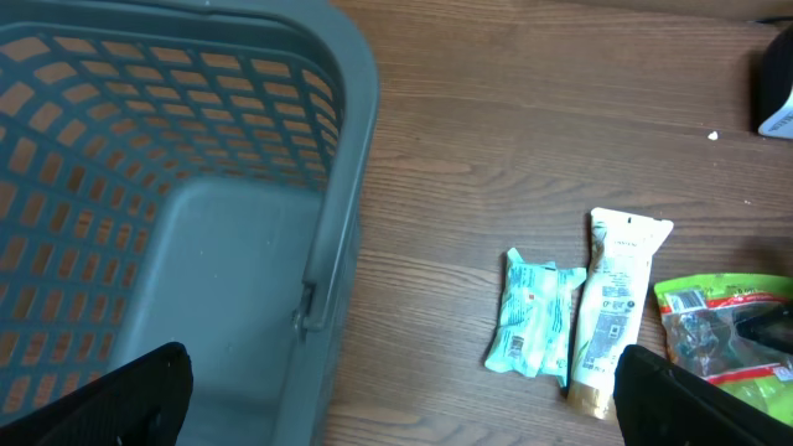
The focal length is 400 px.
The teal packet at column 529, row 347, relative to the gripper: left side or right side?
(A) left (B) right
B
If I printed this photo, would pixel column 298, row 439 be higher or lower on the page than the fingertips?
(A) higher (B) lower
B
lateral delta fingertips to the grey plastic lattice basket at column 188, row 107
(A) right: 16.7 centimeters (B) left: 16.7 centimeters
B
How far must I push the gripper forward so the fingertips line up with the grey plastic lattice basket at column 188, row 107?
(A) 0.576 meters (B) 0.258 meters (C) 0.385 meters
B
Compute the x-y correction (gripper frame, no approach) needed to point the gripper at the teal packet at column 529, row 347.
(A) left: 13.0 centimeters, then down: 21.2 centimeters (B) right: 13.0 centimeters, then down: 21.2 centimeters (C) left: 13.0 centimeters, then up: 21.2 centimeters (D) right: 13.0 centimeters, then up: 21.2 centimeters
B
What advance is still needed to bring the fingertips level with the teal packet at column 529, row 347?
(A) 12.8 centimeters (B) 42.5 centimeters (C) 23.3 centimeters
C
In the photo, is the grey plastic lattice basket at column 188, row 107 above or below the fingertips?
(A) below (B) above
B
